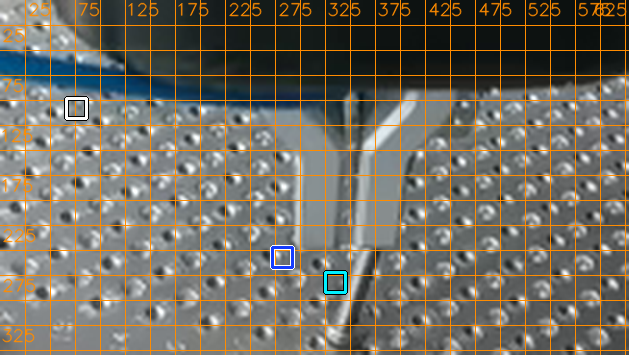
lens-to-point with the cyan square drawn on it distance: 16.6 inches
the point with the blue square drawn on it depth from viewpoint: 16.8 inches
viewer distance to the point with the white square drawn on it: 18.3 inches
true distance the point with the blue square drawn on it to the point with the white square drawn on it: 4.6 inches
